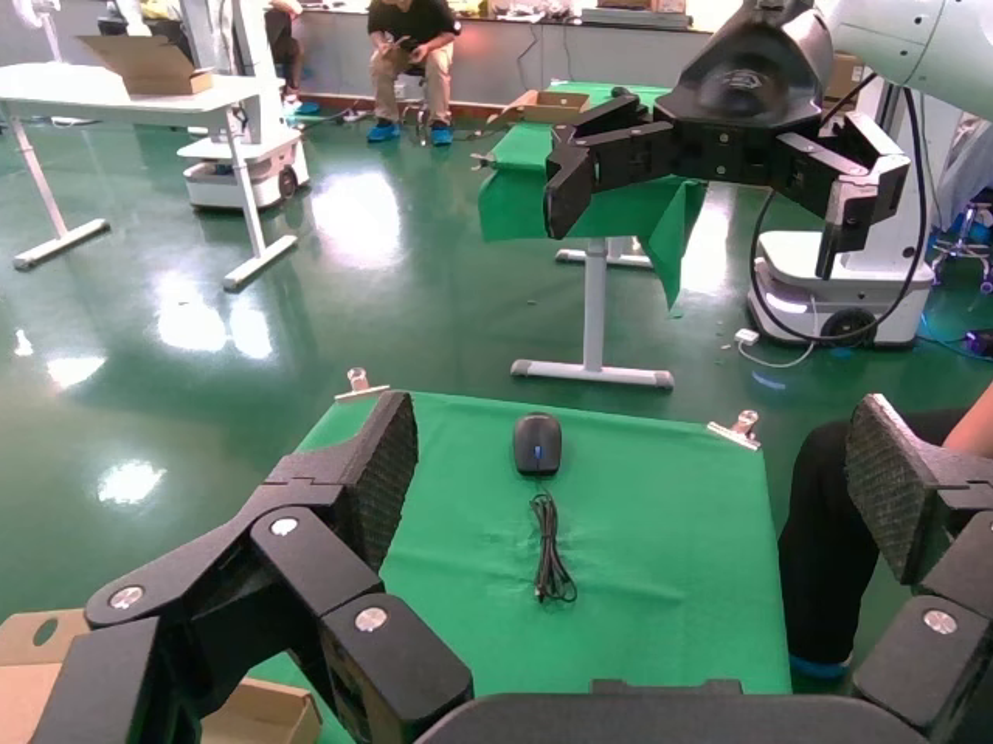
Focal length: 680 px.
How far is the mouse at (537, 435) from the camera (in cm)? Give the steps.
True span ≈ 7.9 cm
Endpoints: (537, 414), (537, 475)
Span in the image = 475 - 414 = 61 px
Distance = focal length × true span / span in the image = 680 × 7.9 / 61 = 88.1 cm
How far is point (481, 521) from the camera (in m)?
0.766
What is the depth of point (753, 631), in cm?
66.0
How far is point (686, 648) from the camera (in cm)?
64.1
